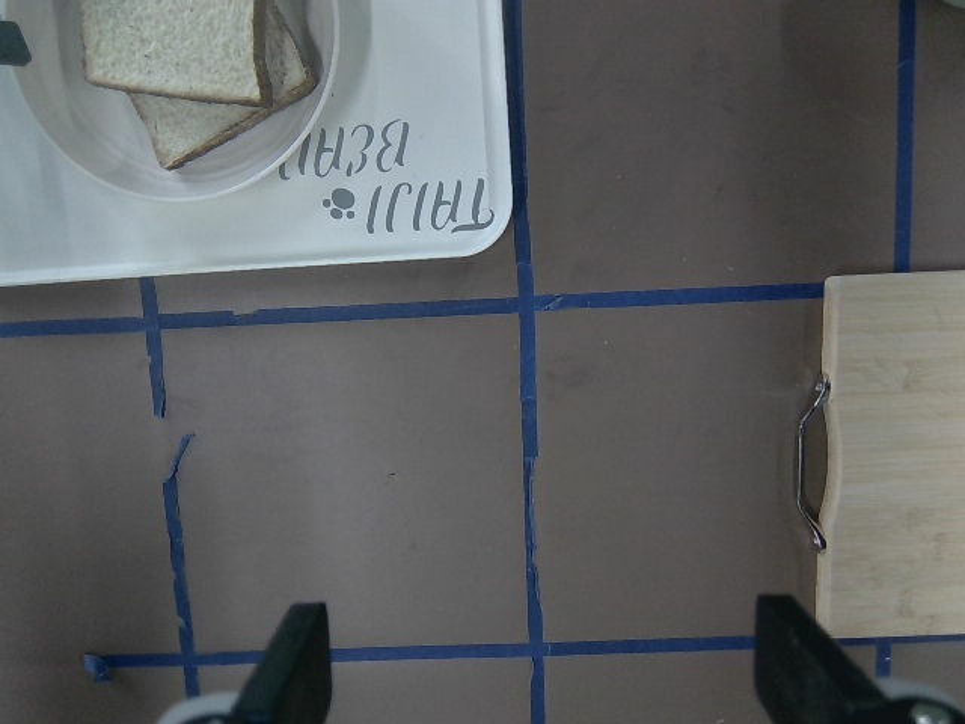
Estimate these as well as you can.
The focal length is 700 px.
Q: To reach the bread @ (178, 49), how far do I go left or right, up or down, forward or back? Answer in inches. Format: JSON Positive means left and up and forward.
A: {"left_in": 7.4, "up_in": 8.3, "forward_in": 10.1}
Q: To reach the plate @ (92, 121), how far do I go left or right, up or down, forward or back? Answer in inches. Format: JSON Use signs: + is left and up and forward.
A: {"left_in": 10.3, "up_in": 7.1, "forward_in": 11.7}
